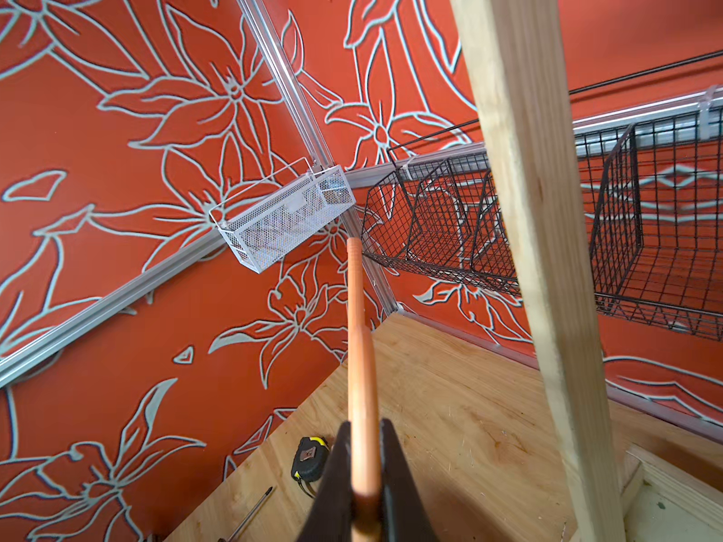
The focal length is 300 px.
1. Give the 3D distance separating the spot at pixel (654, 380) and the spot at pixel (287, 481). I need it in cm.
65 cm
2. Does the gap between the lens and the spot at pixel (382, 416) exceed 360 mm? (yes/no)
yes
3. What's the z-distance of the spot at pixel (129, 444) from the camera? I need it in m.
0.62 m
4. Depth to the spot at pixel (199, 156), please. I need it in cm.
63 cm
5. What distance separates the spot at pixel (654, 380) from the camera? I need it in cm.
44 cm
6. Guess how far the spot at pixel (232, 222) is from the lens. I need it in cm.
65 cm
